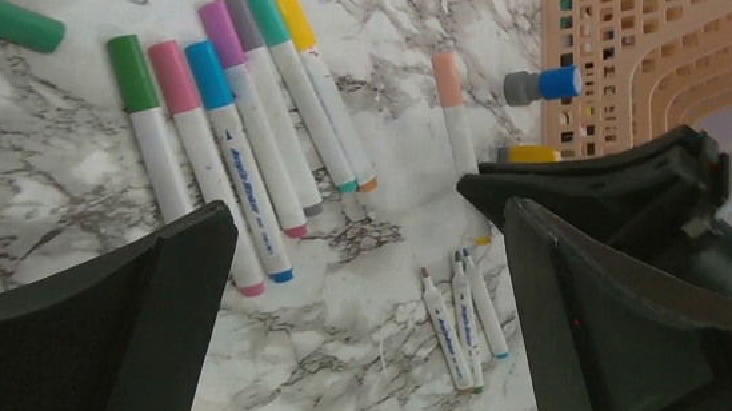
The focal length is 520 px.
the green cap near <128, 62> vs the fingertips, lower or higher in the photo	Higher.
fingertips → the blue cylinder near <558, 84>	350 millimeters.
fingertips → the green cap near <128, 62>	124 millimeters.
